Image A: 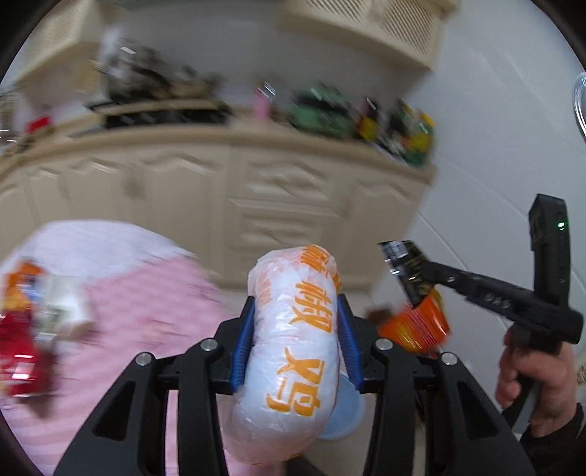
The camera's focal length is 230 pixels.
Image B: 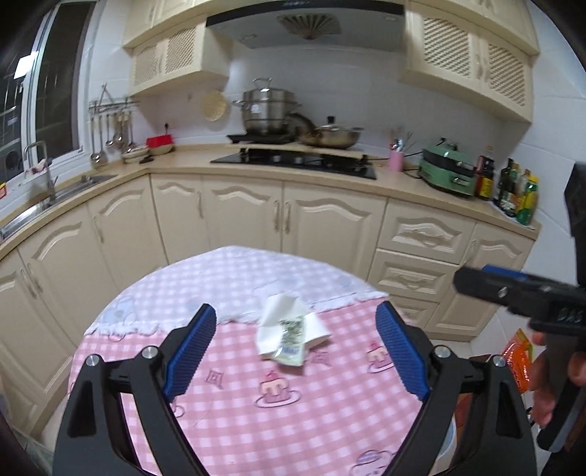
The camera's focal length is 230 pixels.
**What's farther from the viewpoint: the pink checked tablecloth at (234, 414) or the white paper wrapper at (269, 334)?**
The white paper wrapper.

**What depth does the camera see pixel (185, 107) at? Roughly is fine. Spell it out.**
Fifty-three inches.

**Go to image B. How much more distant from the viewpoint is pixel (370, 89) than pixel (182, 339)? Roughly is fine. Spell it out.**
Thirty-seven inches.

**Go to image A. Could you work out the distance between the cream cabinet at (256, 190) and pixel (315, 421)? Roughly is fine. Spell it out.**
Thirty-one inches.

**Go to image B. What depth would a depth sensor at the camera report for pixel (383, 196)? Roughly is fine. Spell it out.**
Thirty inches.

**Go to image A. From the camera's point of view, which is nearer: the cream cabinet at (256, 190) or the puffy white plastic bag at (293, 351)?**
The puffy white plastic bag.

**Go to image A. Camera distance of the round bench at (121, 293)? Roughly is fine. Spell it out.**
Nine inches.

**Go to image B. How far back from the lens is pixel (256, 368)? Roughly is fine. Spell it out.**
Ten inches.

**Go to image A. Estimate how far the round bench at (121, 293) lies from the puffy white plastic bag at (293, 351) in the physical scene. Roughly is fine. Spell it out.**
Ten inches.

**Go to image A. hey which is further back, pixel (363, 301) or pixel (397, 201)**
Pixel (363, 301).

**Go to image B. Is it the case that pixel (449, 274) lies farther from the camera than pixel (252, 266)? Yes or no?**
Yes.

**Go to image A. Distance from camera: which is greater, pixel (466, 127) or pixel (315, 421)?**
Pixel (466, 127).

